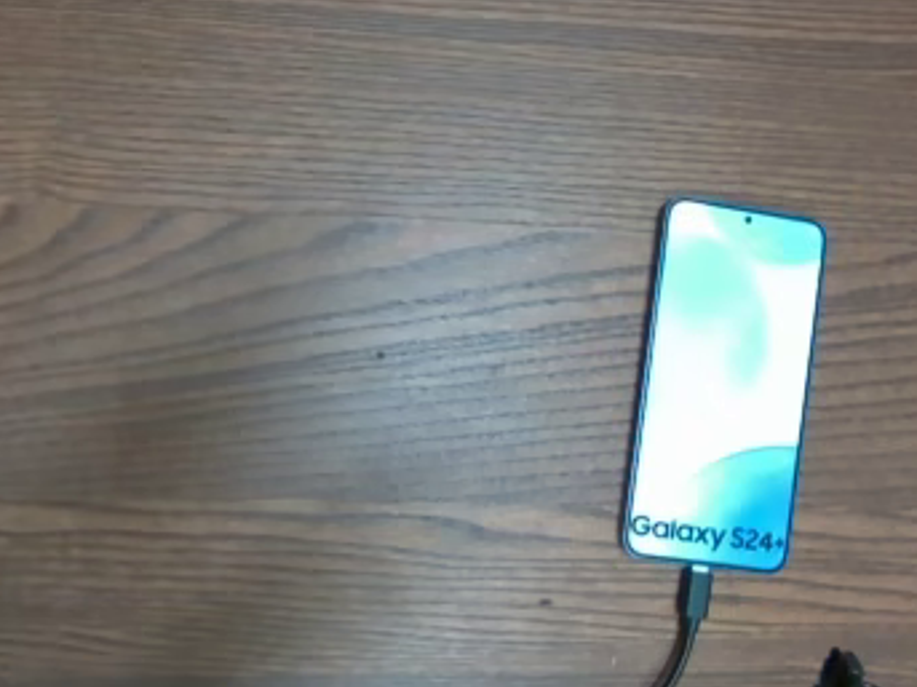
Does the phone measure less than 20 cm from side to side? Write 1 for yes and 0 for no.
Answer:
1
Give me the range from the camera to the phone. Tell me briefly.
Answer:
It's roughly 38.1 cm from the lens.
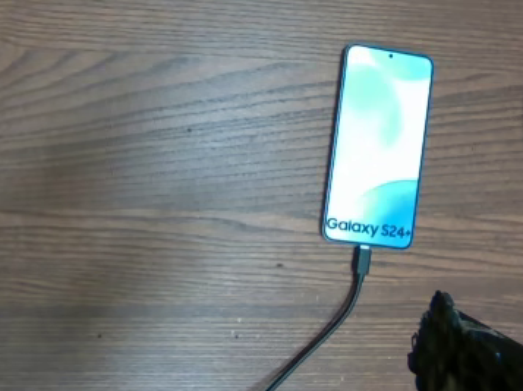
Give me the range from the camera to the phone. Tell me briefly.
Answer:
It's roughly 38.3 cm from the lens.
